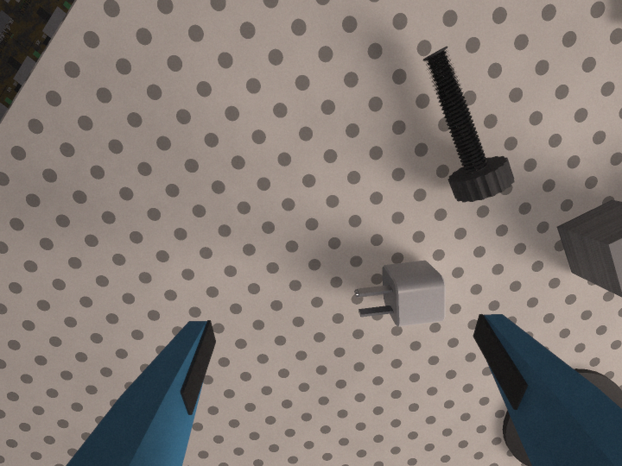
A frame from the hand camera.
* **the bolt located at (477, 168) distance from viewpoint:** 16.5 centimeters
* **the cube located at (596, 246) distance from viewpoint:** 17.3 centimeters
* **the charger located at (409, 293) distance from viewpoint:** 17.0 centimeters
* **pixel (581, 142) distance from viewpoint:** 18.3 centimeters
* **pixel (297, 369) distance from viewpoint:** 21.6 centimeters
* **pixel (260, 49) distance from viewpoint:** 16.3 centimeters
